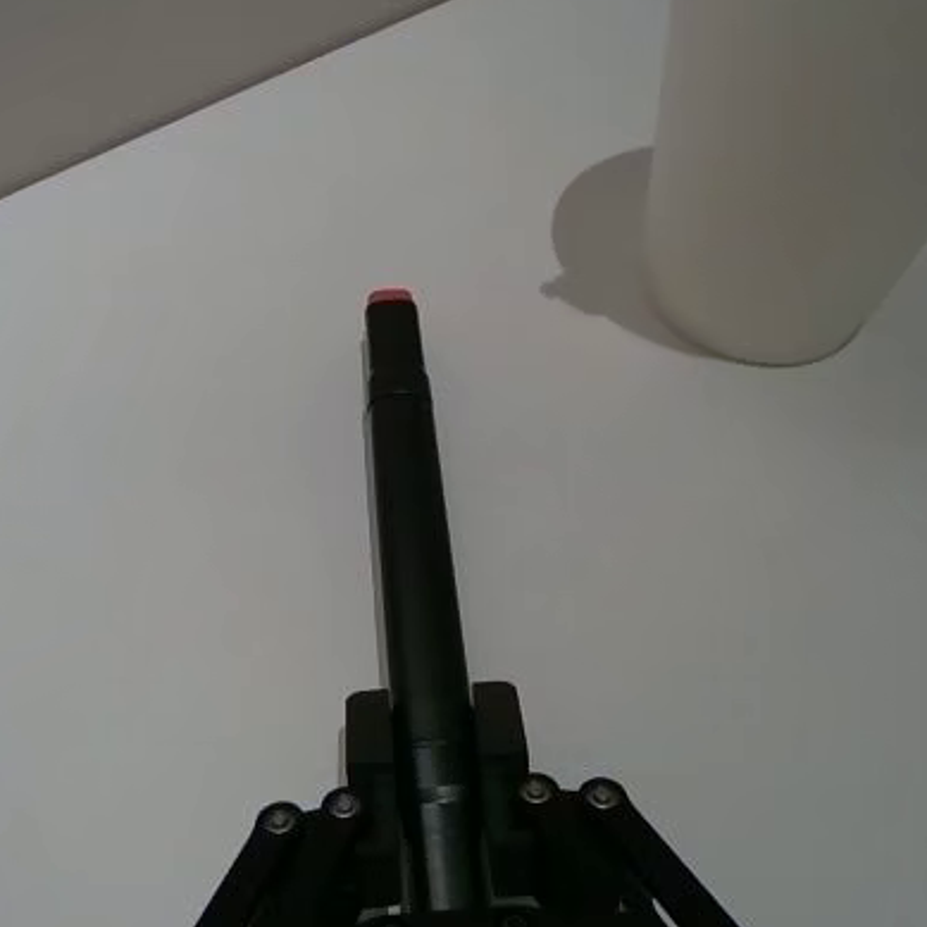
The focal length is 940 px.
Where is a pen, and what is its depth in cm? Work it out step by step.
Location: (406, 518)
Opposite edges: (376, 606), (457, 597)
Size in pixels = √((457 − 376)² + (606 − 597)²) = 81 px
Actual size ≈ 1.6 cm
Distance from the camera = focal length × actual size / size in pixels = 940 × 1.6 / 81 = 18.6 cm
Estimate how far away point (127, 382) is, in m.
0.244
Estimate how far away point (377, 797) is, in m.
0.153
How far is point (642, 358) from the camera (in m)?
0.253
